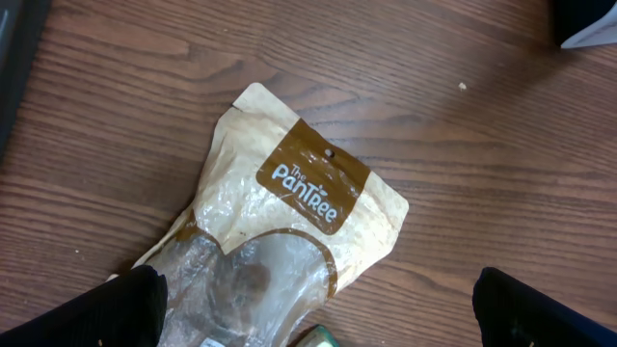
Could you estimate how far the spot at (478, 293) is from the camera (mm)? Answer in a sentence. From where the picture was taken, the spot at (478, 293) is about 92 millimeters away.
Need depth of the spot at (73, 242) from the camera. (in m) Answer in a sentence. In this image, the depth of the spot at (73, 242) is roughly 0.219 meters.
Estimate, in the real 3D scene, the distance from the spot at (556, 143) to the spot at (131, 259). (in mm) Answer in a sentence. The spot at (556, 143) and the spot at (131, 259) sit about 361 millimeters from each other.
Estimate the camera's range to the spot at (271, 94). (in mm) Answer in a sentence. The estimated depth of the spot at (271, 94) from the camera is 233 millimeters.
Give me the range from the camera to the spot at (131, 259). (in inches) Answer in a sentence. The spot at (131, 259) has a depth from the camera of 8.9 inches.
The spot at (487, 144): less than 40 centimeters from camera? yes
